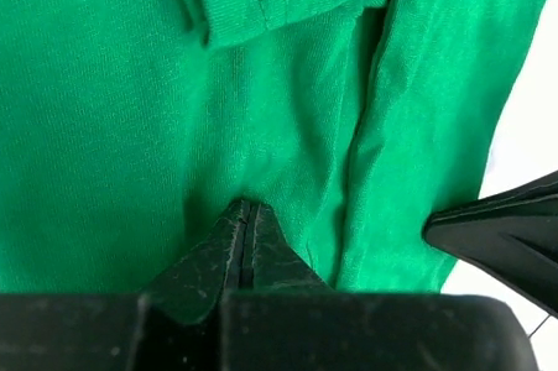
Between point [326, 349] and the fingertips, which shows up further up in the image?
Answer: the fingertips
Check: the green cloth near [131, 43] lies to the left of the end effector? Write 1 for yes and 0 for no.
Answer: 1
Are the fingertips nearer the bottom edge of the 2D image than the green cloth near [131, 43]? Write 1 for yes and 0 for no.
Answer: 1
